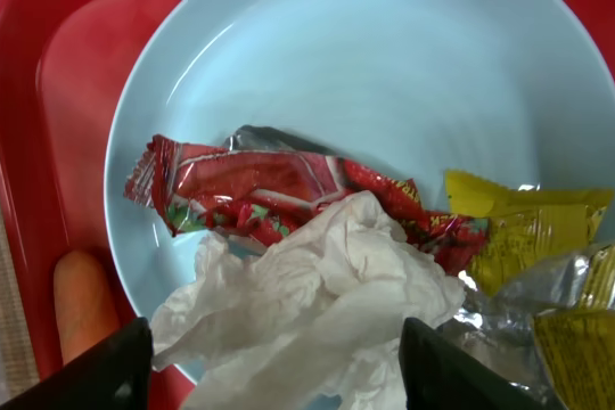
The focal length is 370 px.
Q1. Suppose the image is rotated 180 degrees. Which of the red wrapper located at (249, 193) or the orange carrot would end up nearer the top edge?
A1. the orange carrot

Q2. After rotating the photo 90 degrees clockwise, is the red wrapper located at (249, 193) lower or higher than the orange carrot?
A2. lower

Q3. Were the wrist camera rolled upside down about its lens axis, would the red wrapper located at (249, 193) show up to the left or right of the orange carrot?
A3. left

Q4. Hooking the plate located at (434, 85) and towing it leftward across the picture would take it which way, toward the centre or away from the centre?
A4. toward the centre

